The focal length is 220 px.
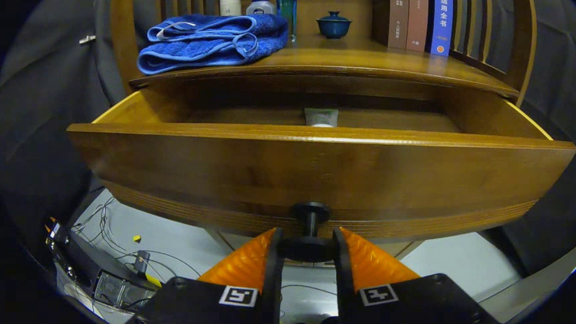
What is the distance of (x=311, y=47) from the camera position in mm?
283

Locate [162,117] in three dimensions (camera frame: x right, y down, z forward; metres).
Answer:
(-0.193, -0.072, 0.287)

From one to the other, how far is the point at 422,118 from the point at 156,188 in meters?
0.37

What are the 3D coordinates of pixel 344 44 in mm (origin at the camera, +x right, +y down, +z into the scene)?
(91, -225, 307)

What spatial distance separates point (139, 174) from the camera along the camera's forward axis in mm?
159

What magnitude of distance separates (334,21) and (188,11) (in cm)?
29.6

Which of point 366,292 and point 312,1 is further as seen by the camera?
point 312,1

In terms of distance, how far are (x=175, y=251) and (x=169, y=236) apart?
83 millimetres

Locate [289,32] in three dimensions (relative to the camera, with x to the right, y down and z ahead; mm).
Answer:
(-3, -283, 350)

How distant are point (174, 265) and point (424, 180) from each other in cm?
83.1

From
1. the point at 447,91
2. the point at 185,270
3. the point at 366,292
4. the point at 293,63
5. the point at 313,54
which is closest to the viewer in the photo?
the point at 366,292

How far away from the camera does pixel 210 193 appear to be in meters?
0.15

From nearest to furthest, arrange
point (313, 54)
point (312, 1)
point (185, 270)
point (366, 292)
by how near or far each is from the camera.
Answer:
1. point (366, 292)
2. point (313, 54)
3. point (312, 1)
4. point (185, 270)

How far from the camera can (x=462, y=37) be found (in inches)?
9.11

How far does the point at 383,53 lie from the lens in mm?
248

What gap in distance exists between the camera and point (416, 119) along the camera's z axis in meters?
0.29

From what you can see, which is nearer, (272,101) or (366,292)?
(366,292)

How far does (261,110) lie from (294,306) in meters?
0.53

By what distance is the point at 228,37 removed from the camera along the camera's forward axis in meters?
0.20

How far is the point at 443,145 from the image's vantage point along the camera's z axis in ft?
0.33

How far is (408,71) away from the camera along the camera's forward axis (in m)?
0.18

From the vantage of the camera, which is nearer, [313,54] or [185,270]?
[313,54]

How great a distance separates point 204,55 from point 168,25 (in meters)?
0.11
